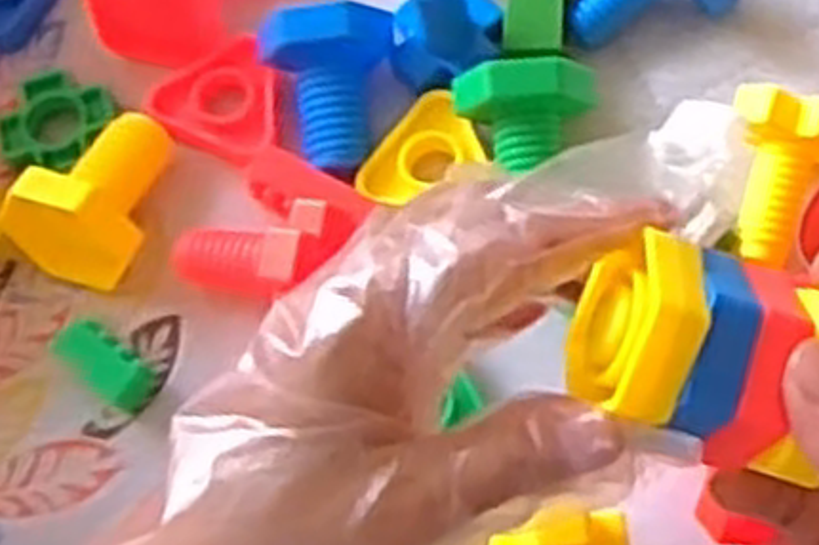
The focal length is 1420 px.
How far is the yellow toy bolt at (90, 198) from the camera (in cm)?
47.5
